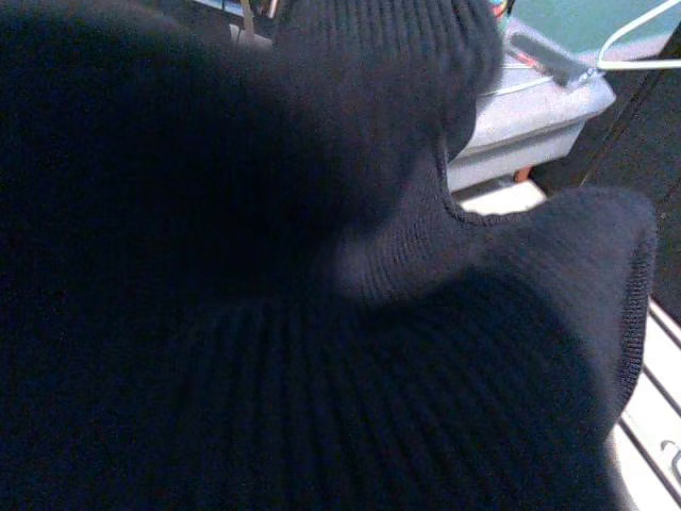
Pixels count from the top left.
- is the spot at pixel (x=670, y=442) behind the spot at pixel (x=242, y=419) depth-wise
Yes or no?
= yes
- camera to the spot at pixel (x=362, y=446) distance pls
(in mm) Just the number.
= 66
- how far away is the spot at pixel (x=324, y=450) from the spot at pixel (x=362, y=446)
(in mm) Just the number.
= 8
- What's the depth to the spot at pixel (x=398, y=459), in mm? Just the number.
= 66
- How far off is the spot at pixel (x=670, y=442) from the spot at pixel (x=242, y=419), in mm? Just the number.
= 1139
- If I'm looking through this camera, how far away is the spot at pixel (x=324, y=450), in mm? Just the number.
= 60
